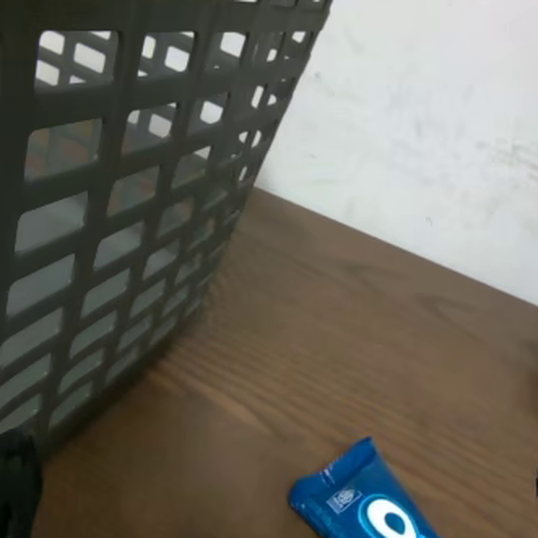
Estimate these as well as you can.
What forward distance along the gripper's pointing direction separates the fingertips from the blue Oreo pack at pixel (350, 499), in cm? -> approx. 12.3 centimetres
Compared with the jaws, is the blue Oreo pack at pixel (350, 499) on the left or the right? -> right
